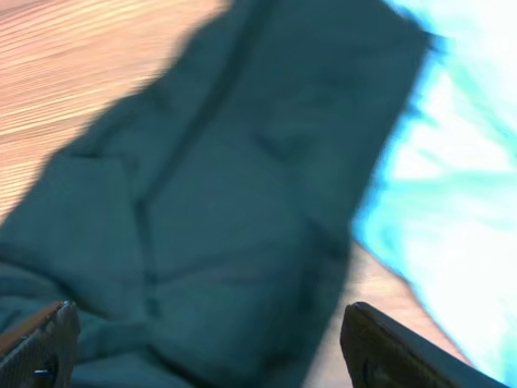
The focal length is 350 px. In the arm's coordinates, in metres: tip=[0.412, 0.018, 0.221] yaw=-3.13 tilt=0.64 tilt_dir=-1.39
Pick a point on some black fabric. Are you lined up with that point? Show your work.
Black fabric: at (176, 226)
Going straight down, the gripper lands at: (241, 279)
Offset right in the picture ≈ -0.060 m
Offset up in the picture ≈ 0.049 m
Picture right, in the arm's axes = (cos(yaw), sin(yaw)) = (cos(-3.13), sin(-3.13)) = (-1.000, -0.012)
Picture up, in the arm's axes = (-sin(yaw), cos(yaw)) = (0.012, -1.000)
Move = offset right · picture right + offset up · picture up = -0.060 · (-1.000, -0.012) + 0.049 · (0.012, -1.000) = (0.061, -0.048) m
New position = tip + move = (0.412, 0.018) + (0.061, -0.048) = (0.473, -0.030) m
Distance to move = √(0.061² + (-0.048)²) = 0.078 m
Lined up (within 0.02 m)? 0.078 ≥ 0.02, so no
